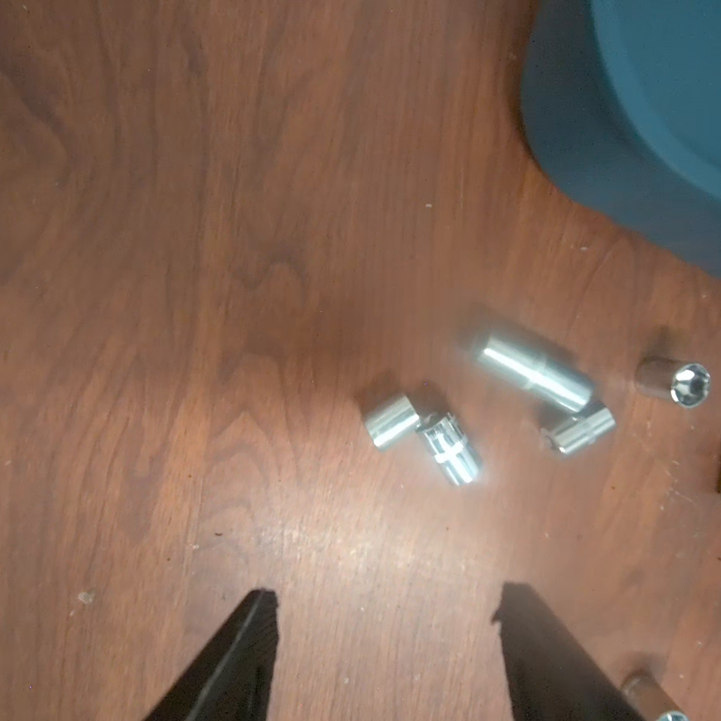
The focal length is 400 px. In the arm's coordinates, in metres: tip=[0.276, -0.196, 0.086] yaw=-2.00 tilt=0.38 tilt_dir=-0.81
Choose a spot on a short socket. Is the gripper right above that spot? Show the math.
Short socket: at (451, 449)
Going straight down, the gripper lands at: (368, 470)
Gap right in the image ~ 0.031 m
Gap up in the image ~ 0.012 m
Image right, in the arm's axes = (cos(yaw), sin(yaw)) = (cos(-2.00), sin(-2.00)) = (-0.416, -0.909)
Image up, in the arm's axes = (-sin(yaw), cos(yaw)) = (0.909, -0.416)
Move = gap right * image right + gap up * image up = 0.031 * (-0.416, -0.909) + 0.012 * (0.909, -0.416) = (-0.002, -0.033) m
Goal = tip + move = (0.276, -0.196) + (-0.002, -0.033) = (0.274, -0.229) m
Distance to move = sqrt((-0.002)**2 + (-0.033)**2) = 0.033 m
Lined up (within 0.02 m)? 0.033 >= 0.02, so no
